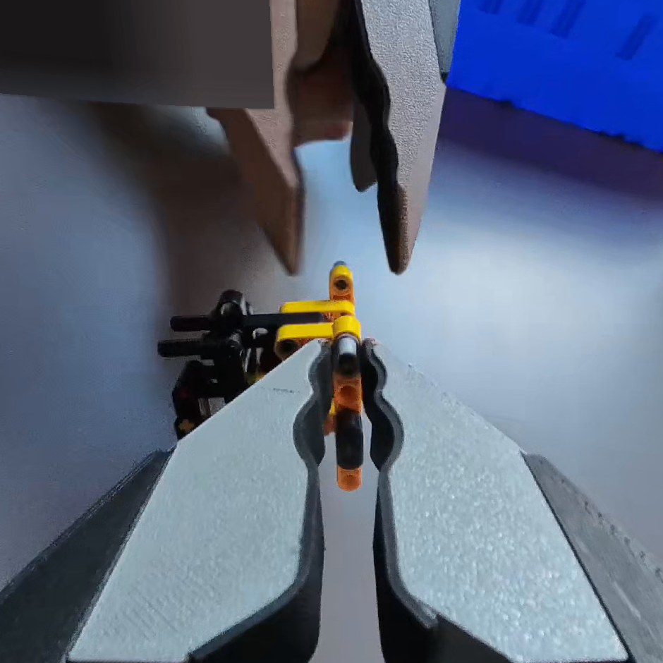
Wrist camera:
The camera sees the blue bin at 625,1 at a depth of 13.8 inches.
Taking depth into account, the spot at 416,453 and the model at 343,397 are 1.9 inches apart.
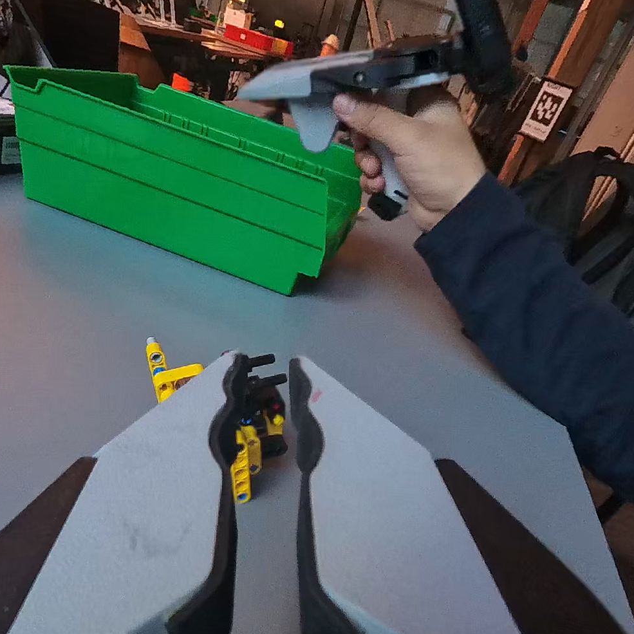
The camera sees the backpack at 622,219 at a depth of 49.4 inches.
Taking depth into account, the spot at 221,123 and the backpack at 622,219 are 39.1 inches apart.
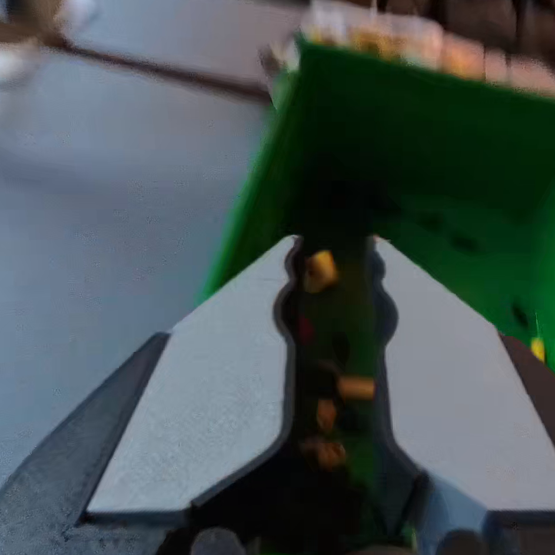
The camera sees the spot at 241,428 at a depth of 3.0 inches.
Taking depth into account, the spot at 146,436 and the spot at 241,428 are 0.6 inches apart.
